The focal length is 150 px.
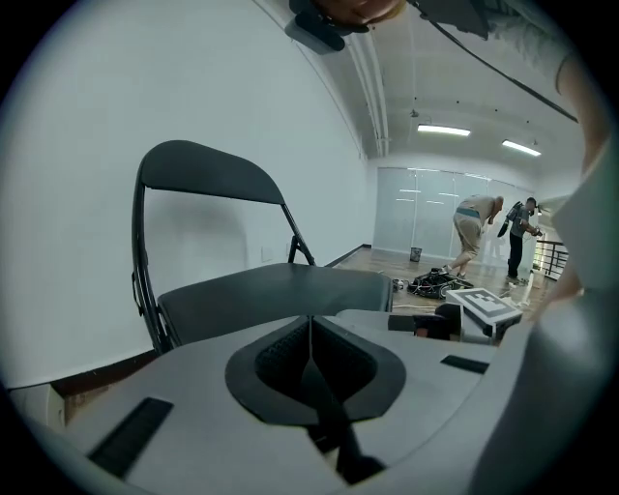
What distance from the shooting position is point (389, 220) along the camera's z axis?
316.9cm

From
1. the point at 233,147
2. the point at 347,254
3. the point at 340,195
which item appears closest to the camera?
the point at 233,147

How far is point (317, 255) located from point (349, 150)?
1.594 m

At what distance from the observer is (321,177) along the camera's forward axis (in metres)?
1.188

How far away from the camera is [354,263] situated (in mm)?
1930

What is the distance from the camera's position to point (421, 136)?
8.101ft

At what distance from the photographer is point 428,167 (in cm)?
256.5

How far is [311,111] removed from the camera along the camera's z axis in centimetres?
91.0

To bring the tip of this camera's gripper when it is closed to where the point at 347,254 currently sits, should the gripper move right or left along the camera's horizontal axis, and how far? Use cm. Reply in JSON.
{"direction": "right", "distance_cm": 61.2}

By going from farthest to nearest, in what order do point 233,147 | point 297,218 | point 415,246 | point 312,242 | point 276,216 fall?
point 415,246 > point 312,242 > point 297,218 > point 276,216 > point 233,147

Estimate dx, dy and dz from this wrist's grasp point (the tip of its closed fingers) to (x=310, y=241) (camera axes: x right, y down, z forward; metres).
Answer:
(0.012, -0.105, 1.059)

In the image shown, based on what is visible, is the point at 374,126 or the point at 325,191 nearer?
the point at 325,191

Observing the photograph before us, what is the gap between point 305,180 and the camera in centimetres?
98.4

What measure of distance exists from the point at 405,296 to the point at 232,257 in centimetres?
118.6

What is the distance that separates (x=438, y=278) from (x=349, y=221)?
140.4 cm

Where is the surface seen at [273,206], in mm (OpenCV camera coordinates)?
(-184, -217, 740)

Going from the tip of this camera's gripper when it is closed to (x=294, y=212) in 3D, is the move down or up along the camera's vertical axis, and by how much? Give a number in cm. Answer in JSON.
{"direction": "up", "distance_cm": 28.3}

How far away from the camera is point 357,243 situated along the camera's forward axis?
278.8 centimetres

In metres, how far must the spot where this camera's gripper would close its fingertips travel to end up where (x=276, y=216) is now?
0.718

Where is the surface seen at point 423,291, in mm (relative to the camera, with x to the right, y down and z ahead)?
(909, 349, 963)

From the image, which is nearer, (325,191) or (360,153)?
(325,191)

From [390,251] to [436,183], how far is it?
6.426 feet

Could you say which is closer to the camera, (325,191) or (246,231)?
(246,231)

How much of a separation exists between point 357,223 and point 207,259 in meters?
2.526

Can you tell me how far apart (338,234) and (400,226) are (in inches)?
88.02

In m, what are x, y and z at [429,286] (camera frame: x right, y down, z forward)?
(0.971, 0.313, 0.954)

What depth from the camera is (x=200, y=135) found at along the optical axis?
1.227 ft
